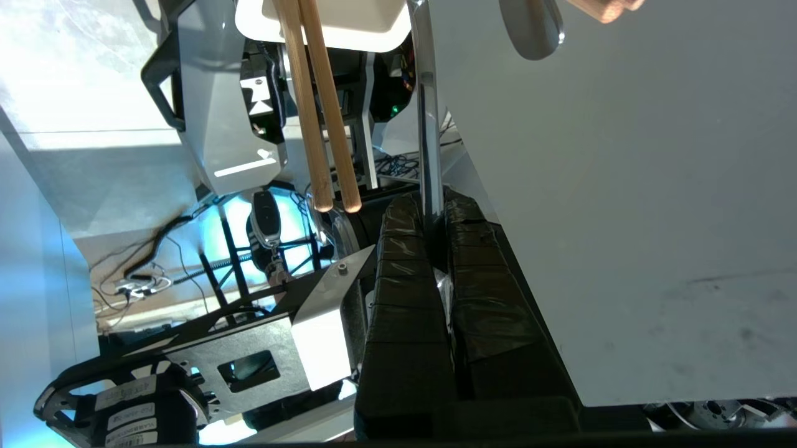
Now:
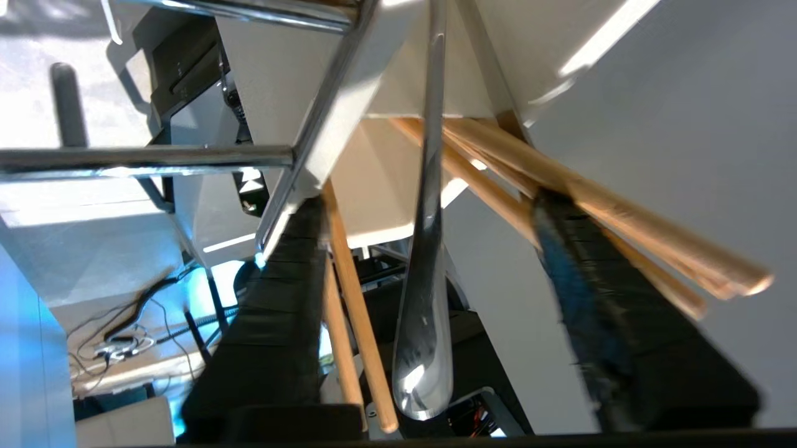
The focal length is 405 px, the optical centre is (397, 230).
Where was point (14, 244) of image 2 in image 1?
[34, 169]
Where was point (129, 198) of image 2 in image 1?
[143, 126]
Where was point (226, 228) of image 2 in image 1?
[237, 151]
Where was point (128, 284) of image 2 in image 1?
[145, 219]
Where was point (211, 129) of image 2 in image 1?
[218, 29]
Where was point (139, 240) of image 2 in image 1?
[154, 173]
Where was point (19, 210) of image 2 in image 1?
[38, 132]
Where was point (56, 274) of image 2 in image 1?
[76, 203]
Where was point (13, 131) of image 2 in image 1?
[26, 44]
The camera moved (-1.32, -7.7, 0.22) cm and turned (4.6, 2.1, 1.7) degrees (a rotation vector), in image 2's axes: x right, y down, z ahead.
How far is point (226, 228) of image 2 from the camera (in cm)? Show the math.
In image 1: (237, 151)
Lens distortion: small
With the camera's turn undone = (237, 151) rotated by (-4.6, -2.1, -1.7) degrees = (220, 188)
Shift in y = 188 − 228 = -40 px
Pixels from centre = 188 − 230 = -42 px
Depth = (focal length × move down − pixels from centre × move ahead) / shift = (405 × (-7.7) − (-42) × 0.22) / (-40) = (-3118.5 − (-9.24)) / (-40) = -3109.26 / (-40) = 77.7 cm
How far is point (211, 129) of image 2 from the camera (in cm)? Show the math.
In image 1: (218, 29)
Lens distortion: small
With the camera's turn undone = (218, 29) rotated by (-4.6, -2.1, -1.7) degrees = (201, 70)
Shift in y = 70 − 129 = -59 px
Pixels from centre = 70 − 230 = -160 px
Depth = (focal length × move down − pixels from centre × move ahead) / shift = (405 × (-7.7) − (-160) × 0.22) / (-59) = (-3118.5 − (-35.2)) / (-59) = -3083.3 / (-59) = 52.3 cm
